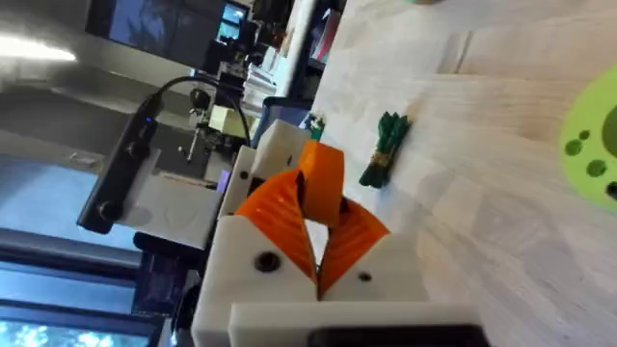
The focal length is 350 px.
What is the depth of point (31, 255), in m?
3.378
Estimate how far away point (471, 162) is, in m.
0.308
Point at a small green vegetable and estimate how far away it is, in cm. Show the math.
Position in the image: (383, 149)
Edges: (373, 187), (398, 113)
Span in pixels = sqrt((398 - 373)^2 + (187 - 113)^2) = 78 px
Physical span: about 9.6 cm
Depth = focal length * physical span / span in pixels = 350 * 9.6 / 78 = 43.1 cm
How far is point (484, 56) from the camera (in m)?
0.330
